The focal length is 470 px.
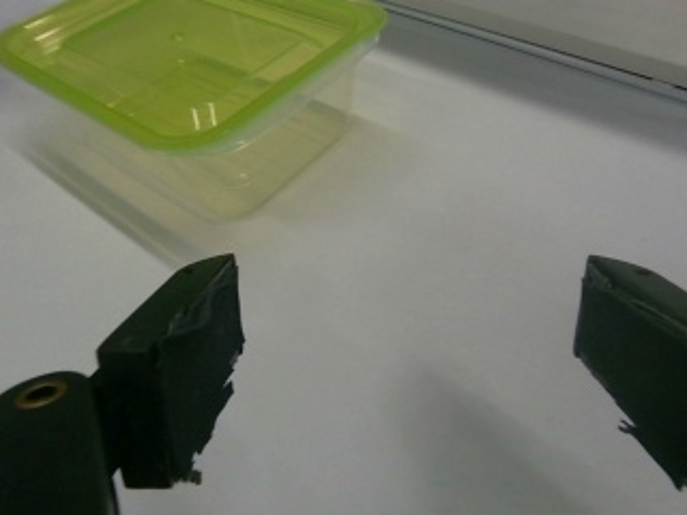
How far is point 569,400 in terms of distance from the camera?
135 mm

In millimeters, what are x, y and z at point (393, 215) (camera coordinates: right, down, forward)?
(21, -17, 188)

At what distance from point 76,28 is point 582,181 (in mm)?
239

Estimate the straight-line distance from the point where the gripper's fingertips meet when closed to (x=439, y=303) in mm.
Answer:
53

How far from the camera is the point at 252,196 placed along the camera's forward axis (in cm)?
20.4

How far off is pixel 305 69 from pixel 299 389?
4.36 inches

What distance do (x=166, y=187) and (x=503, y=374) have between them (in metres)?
0.162

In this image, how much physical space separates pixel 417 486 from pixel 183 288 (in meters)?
0.087

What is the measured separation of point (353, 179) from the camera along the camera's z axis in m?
0.204

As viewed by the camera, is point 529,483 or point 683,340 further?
point 529,483

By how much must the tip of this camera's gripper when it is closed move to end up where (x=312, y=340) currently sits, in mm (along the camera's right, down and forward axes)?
(-25, 22, 47)

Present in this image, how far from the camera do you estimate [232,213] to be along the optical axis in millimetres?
199

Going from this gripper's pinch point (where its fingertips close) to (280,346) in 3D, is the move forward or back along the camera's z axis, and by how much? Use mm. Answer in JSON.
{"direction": "forward", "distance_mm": 47}

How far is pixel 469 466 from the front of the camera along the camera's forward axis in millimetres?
128

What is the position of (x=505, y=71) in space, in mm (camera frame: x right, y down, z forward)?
(85, -97, 239)

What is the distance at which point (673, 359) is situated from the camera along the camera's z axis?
0.223 feet

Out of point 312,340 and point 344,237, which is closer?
point 312,340

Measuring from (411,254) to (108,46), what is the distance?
0.178m

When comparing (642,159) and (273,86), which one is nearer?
(273,86)

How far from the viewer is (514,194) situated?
0.614 feet

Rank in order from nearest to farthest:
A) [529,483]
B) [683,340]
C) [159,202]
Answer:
[683,340] → [529,483] → [159,202]

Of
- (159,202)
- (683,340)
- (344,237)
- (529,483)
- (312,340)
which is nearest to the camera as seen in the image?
(683,340)

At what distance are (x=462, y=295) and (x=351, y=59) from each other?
3.90 inches

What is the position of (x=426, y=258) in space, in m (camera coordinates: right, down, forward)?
(0.031, 0.000, 0.173)

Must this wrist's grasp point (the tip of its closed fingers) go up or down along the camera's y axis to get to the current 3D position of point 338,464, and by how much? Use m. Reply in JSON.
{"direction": "down", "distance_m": 0.053}

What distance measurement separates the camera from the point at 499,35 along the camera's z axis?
0.253m

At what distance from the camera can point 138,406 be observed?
66 mm
